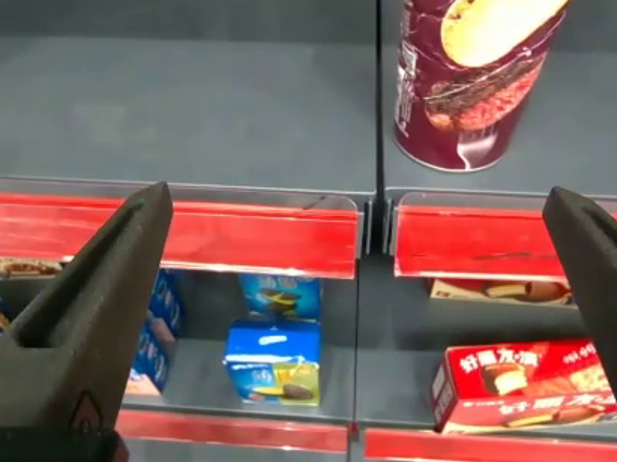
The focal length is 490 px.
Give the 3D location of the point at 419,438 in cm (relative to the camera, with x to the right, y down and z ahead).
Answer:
(12.6, 23.6, 55.8)

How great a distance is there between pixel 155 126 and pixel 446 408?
1.336ft

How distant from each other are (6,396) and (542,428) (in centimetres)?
58.5

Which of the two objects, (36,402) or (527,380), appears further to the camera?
(527,380)

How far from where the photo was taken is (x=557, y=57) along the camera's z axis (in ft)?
1.034

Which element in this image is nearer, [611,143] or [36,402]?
[36,402]

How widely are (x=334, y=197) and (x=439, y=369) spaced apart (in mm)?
343

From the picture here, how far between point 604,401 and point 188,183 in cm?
46.4

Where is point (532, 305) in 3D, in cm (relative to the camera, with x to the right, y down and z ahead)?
(28.8, 9.6, 62.5)

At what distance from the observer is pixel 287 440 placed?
1.875 feet

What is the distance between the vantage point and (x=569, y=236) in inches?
4.32

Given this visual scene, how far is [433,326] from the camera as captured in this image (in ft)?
2.027

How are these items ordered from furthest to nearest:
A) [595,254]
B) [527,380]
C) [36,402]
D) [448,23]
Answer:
[527,380] > [448,23] > [595,254] > [36,402]

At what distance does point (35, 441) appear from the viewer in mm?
65

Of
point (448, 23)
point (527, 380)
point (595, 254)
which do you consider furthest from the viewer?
point (527, 380)

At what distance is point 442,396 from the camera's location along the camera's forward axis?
0.524m

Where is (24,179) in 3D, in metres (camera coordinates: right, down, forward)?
(-0.157, -0.029, 0.276)

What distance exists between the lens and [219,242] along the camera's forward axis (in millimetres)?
266

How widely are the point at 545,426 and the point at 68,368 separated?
577mm

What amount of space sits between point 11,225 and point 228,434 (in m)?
0.392

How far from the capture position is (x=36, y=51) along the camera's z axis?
35.1cm

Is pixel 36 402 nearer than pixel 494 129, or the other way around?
pixel 36 402

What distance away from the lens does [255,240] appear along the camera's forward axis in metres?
0.263
